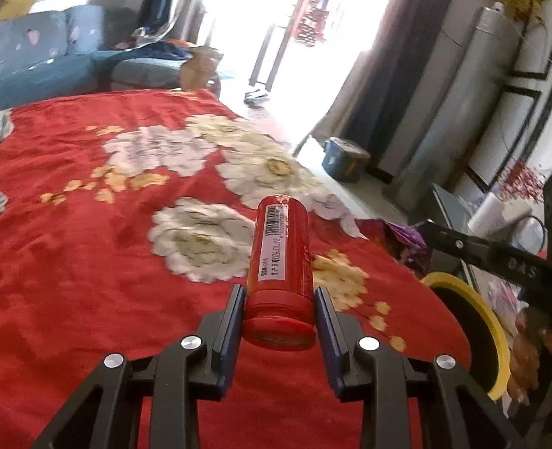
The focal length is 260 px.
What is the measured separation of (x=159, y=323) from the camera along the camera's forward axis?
16.0cm

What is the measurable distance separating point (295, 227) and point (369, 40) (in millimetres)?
2039

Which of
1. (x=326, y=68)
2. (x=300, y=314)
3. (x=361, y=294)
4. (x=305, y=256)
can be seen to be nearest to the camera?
(x=300, y=314)

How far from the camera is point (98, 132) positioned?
0.316 meters

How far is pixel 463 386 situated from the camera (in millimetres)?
49

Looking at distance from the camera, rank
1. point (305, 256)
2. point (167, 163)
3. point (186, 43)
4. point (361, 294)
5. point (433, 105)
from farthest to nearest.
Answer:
point (186, 43) → point (433, 105) → point (167, 163) → point (361, 294) → point (305, 256)

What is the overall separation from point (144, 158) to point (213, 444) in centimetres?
31.2

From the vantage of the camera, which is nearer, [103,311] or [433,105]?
[103,311]

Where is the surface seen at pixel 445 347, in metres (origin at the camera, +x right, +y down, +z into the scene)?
(0.175, 0.127, 0.208)

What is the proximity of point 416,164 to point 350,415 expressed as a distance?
190.6cm

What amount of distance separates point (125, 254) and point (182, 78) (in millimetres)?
915

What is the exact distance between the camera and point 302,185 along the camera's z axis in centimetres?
35.9

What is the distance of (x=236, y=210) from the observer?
28.0 cm

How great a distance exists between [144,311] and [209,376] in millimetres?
121

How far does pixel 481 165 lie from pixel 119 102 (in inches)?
77.93

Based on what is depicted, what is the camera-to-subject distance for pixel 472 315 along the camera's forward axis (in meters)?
0.407

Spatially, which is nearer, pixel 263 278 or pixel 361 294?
pixel 263 278

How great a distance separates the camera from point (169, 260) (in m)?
0.202

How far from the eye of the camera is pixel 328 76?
93.80 inches

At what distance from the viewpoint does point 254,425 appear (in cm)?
12.4

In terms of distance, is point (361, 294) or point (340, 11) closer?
point (361, 294)

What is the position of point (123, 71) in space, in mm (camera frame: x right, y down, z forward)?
(-1094, -1093, 1399)

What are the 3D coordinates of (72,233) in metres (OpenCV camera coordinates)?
(-0.175, 0.007, 0.176)
